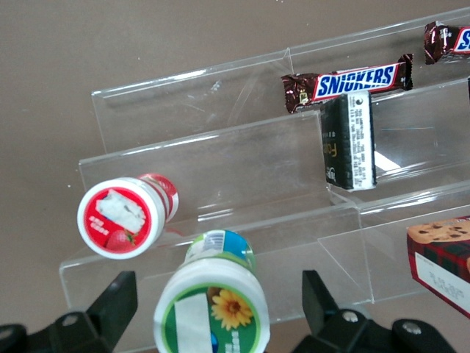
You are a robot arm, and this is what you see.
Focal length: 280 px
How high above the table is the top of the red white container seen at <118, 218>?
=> roughly 17 centimetres
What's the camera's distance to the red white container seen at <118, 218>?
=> roughly 19 centimetres
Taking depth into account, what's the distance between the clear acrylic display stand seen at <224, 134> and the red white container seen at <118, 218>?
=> roughly 13 centimetres
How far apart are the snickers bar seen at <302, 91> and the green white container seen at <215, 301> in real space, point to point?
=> roughly 26 centimetres
